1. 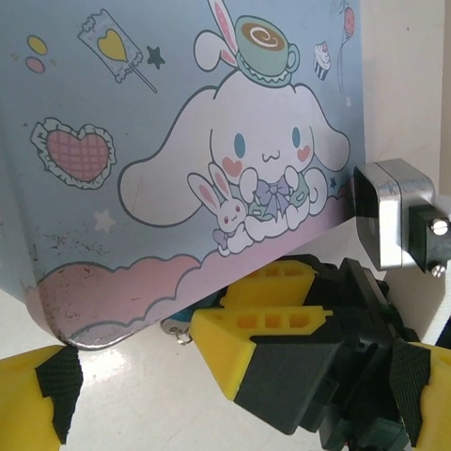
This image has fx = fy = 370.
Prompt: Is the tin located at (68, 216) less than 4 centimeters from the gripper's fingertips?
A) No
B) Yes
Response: A) No

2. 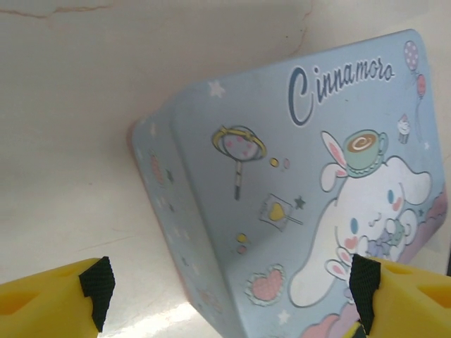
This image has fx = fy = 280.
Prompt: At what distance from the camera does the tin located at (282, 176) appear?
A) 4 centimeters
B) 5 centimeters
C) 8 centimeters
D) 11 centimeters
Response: D) 11 centimeters

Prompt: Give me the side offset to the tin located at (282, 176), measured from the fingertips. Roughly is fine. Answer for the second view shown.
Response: 2 centimeters to the right

